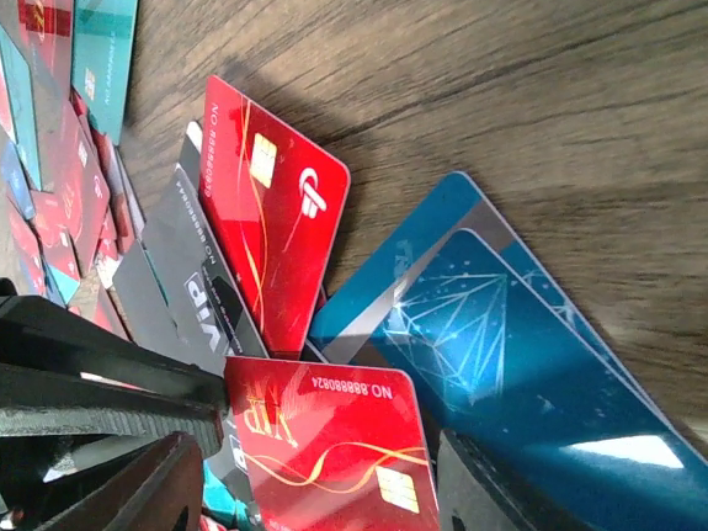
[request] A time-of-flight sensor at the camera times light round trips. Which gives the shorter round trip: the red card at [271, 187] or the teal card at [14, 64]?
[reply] the red card
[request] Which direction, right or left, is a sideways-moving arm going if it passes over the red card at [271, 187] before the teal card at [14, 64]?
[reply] left
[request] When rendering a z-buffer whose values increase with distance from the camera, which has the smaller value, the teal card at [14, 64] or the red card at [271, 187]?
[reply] the red card
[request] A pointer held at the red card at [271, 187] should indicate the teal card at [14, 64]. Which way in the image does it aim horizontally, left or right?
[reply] left
